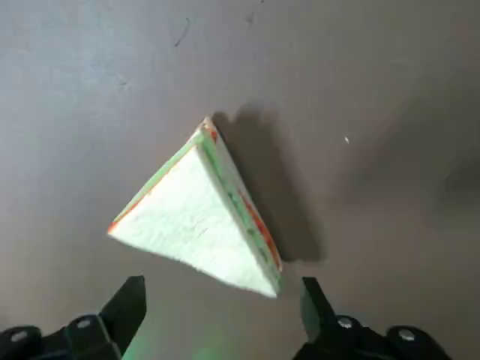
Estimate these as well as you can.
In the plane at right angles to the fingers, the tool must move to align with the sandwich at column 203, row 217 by 1.8cm left and 2.3cm up.
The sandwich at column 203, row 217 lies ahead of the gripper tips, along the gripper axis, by 5.3cm.
